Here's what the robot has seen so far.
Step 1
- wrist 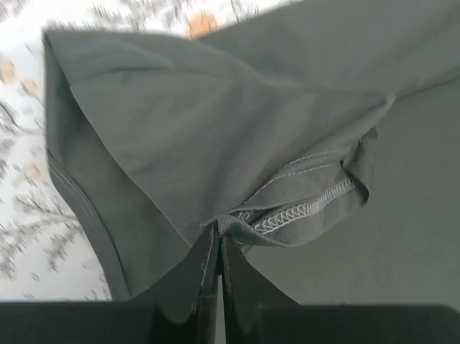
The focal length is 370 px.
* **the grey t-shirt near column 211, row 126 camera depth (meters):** 0.20
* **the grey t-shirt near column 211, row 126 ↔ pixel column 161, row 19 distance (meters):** 0.09
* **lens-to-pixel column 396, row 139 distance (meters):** 0.24
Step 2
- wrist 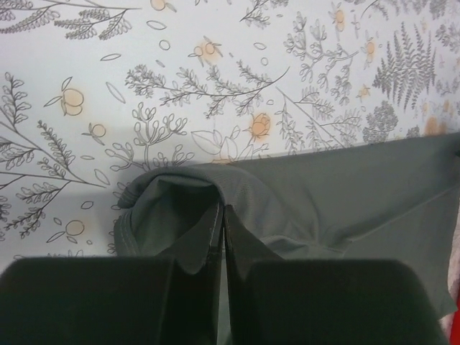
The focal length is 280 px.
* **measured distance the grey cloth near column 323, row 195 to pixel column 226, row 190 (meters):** 0.13
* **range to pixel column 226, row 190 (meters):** 0.18
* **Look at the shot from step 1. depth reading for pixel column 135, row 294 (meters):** 0.22
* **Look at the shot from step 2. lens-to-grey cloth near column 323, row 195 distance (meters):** 0.27
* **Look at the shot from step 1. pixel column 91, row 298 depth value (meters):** 0.22
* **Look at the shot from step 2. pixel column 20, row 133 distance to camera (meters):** 0.13
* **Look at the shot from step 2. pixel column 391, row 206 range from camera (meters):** 0.35
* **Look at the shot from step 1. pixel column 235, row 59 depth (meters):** 0.21
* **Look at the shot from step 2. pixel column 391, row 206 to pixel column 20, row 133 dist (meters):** 0.38
